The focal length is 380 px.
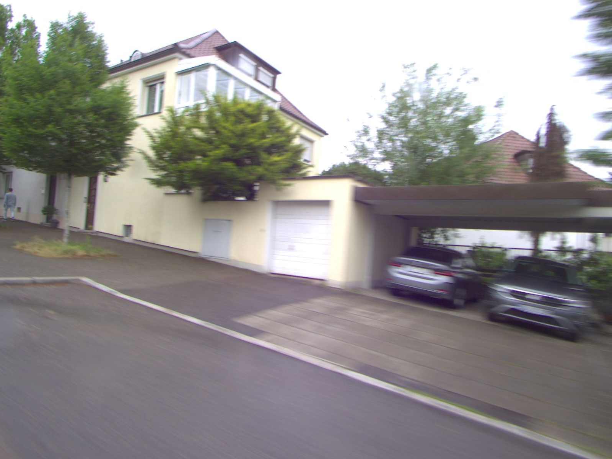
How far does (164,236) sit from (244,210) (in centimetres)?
390

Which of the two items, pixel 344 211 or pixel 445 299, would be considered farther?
pixel 344 211

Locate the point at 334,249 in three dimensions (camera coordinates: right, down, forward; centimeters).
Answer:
(76, 51, 994)

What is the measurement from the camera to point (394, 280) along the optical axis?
909 centimetres

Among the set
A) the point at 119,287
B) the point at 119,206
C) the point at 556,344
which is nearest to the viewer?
the point at 556,344

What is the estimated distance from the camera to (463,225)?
12.2 meters

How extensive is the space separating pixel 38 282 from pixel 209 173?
479 cm

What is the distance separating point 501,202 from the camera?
27.4ft

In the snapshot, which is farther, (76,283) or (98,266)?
(98,266)

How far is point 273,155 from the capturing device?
1183 centimetres

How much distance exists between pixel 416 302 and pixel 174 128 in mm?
7771

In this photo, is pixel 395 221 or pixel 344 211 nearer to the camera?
pixel 344 211

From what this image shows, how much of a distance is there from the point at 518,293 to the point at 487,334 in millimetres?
1254

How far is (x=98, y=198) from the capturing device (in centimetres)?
1667

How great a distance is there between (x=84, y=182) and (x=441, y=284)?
52.7ft

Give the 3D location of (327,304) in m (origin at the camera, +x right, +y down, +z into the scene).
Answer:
(0.45, 1.51, 7.80)

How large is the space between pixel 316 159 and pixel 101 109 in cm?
1287

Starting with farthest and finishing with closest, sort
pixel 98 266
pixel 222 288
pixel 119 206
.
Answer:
pixel 119 206, pixel 98 266, pixel 222 288

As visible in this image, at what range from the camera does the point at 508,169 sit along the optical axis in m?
8.54

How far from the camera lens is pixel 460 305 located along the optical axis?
29.9 feet

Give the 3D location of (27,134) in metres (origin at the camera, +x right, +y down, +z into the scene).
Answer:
(-7.18, -2.37, 10.13)

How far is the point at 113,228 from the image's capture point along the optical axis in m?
15.8

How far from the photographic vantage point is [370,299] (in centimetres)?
889
